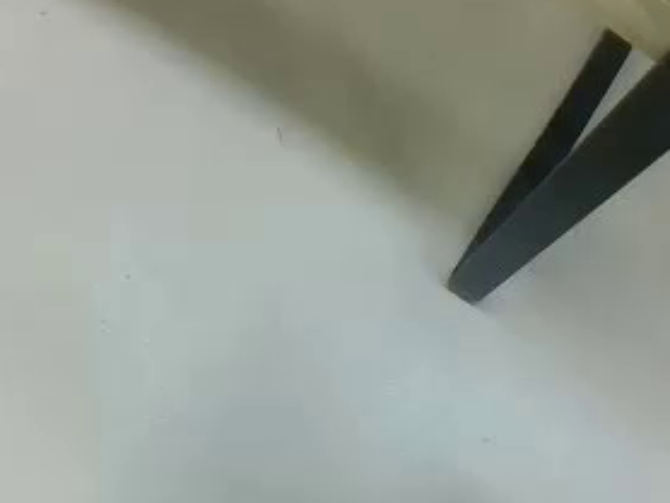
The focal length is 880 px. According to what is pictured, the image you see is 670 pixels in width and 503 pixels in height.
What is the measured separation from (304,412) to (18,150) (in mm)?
114

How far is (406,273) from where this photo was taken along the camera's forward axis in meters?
0.249

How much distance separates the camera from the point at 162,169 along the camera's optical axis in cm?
24.9

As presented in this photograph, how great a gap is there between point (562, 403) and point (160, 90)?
0.149m

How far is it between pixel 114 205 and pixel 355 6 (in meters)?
0.095

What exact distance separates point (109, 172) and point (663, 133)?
6.43 inches

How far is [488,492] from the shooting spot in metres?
0.238

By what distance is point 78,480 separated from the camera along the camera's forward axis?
229mm

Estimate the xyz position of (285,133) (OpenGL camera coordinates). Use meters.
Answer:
(-0.014, 0.035, -0.254)

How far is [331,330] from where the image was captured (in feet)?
0.800

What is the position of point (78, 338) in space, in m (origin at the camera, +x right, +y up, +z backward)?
(-0.072, -0.023, -0.237)

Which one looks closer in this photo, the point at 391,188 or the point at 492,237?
the point at 492,237

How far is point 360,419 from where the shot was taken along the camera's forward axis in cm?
23.9

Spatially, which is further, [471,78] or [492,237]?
[471,78]

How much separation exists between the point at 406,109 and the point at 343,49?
0.026m

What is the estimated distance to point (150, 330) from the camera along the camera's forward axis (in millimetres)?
239

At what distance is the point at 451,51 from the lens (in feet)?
0.863

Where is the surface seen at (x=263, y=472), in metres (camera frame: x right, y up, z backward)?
(-0.019, -0.060, -0.234)

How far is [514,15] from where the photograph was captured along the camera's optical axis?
268 mm

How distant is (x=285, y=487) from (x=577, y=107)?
0.143m
